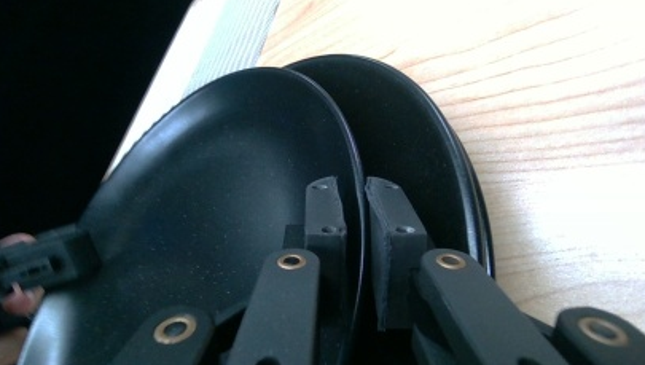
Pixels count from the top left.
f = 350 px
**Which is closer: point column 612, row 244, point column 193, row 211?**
Point column 612, row 244, by the look of it.

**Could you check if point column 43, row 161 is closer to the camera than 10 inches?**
no

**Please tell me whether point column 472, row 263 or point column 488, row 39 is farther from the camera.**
Point column 488, row 39 is the more distant one.

